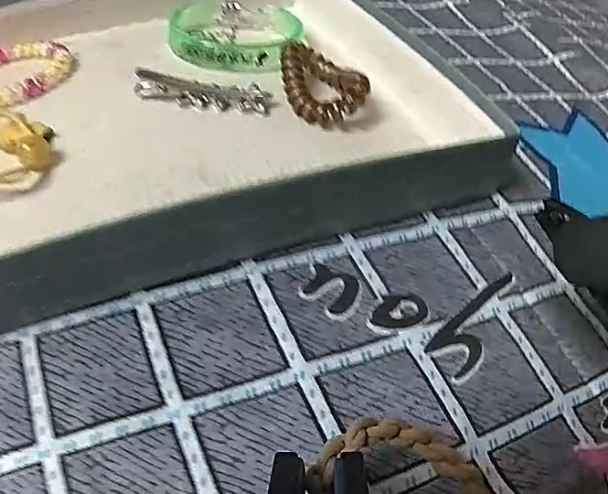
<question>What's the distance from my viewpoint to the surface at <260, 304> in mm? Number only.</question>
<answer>183</answer>
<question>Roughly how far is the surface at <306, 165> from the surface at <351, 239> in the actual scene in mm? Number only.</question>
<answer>42</answer>
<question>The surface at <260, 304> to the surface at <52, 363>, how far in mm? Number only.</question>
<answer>69</answer>
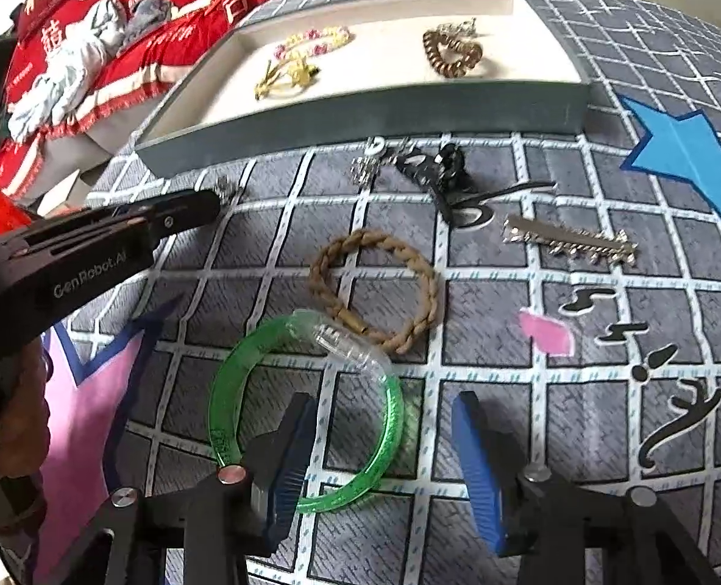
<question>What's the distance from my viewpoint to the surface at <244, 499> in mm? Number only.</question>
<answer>71</answer>
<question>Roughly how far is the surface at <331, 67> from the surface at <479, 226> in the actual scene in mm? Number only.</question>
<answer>193</answer>
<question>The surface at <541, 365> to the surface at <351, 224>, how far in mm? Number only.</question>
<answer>104</answer>
